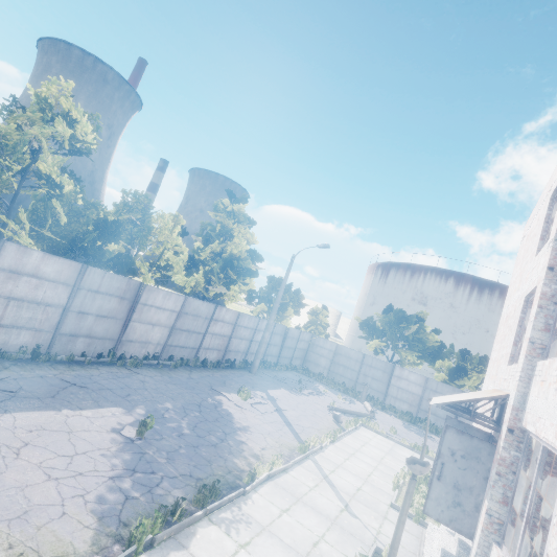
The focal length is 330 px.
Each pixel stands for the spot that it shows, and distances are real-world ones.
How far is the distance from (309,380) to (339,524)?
68.2ft

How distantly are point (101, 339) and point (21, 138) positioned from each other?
8.48 metres

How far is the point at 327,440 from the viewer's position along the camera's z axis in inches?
576

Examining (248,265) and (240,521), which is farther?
(248,265)

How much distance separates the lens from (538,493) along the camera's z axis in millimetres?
6569

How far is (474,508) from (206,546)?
6.10 meters

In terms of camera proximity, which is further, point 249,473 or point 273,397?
point 273,397

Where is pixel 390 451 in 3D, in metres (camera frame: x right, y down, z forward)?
(5.54, 8.61, 17.12)

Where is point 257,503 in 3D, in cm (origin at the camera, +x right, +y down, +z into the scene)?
(-53, 554, 848)

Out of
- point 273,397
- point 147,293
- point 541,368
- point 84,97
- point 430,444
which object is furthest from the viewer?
point 84,97

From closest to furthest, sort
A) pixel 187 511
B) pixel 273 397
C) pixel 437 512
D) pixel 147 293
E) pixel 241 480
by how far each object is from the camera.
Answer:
pixel 187 511 → pixel 437 512 → pixel 241 480 → pixel 147 293 → pixel 273 397

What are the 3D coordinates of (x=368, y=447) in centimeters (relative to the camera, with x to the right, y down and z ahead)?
(428, 809, 1645)

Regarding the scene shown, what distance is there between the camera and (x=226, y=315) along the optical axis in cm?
2204

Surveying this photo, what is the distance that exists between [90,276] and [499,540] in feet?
47.9

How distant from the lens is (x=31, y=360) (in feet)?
38.8

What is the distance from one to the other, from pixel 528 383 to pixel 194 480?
785cm

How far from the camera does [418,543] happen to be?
372 inches

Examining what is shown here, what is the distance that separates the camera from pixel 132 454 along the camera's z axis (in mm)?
8529

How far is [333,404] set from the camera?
22.6 meters

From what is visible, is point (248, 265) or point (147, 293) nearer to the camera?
point (147, 293)

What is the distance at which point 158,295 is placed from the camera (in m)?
16.5

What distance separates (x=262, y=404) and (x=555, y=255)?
1349cm

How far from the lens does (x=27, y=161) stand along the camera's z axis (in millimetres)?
13786
